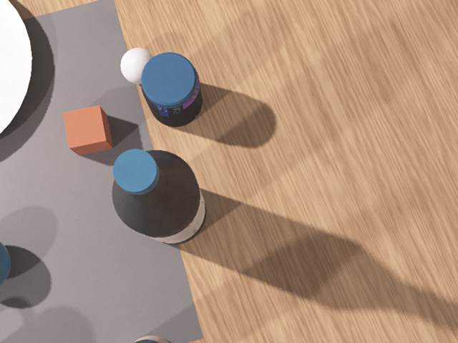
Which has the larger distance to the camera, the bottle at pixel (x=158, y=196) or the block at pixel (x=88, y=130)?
block

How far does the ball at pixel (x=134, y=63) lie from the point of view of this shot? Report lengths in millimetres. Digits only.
696

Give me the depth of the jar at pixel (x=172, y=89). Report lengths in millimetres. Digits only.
637

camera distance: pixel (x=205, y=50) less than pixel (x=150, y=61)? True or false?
false

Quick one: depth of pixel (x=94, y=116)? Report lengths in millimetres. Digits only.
685

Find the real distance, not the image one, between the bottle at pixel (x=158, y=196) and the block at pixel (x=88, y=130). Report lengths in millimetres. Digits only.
253

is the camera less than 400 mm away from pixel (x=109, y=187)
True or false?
false

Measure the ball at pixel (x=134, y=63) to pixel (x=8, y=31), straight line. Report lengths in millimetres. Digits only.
169

